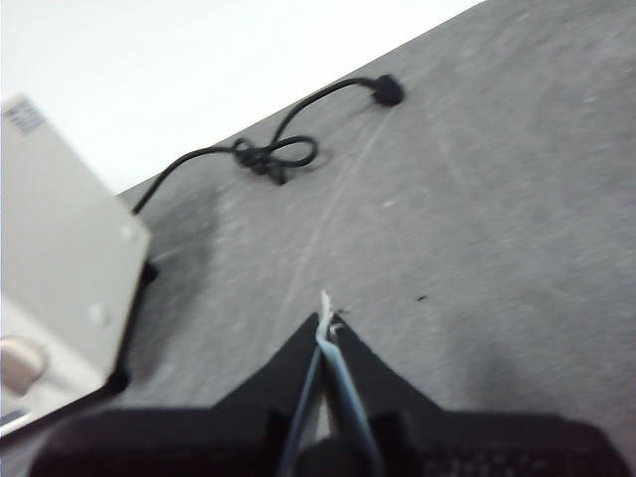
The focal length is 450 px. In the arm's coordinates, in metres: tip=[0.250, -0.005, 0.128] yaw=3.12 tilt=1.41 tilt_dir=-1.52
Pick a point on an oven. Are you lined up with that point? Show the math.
Oven: at (60, 288)
Spot straight below the gripper: below the image
Gap right in the image ≈ -0.204 m
Gap up in the image ≈ 0.142 m
Image right, in the arm's axes = (cos(yaw), sin(yaw)) = (cos(3.12), sin(3.12)) = (-1.000, 0.022)
Image up, in the arm's axes = (-sin(yaw), cos(yaw)) = (-0.022, -1.000)
Move = gap right * image right + gap up * image up = -0.204 * (-1.000, 0.022) + 0.142 * (-0.022, -1.000) = (0.201, -0.146) m
Target = tip + move = (0.250, -0.005) + (0.201, -0.146) = (0.451, -0.151) m
Length of the move = sqrt(0.201^2 + (-0.146)^2) = 0.248 m
Lined up (within 0.02 m)? 0.248 >= 0.02, so no
